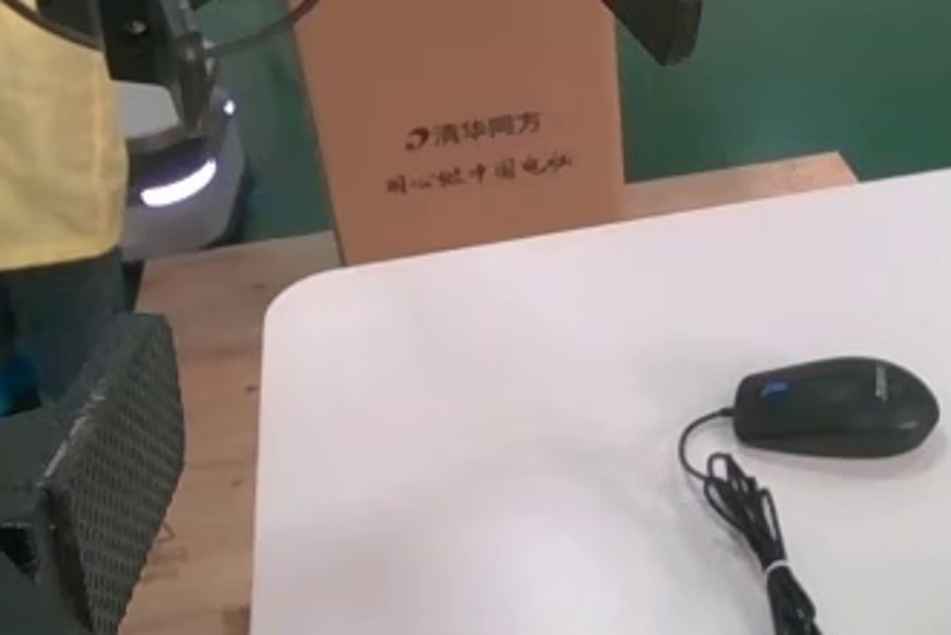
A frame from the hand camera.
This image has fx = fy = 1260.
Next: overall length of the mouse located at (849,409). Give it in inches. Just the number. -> 4.0
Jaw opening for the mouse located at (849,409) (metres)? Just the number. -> 0.048
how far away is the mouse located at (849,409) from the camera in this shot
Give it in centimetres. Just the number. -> 63.1
